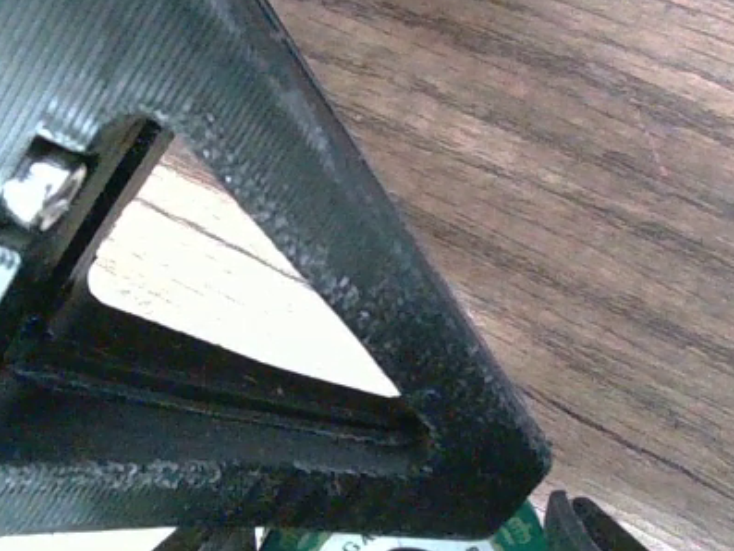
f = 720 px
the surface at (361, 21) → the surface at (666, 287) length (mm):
81
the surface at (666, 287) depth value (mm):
133
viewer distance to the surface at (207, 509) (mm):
75
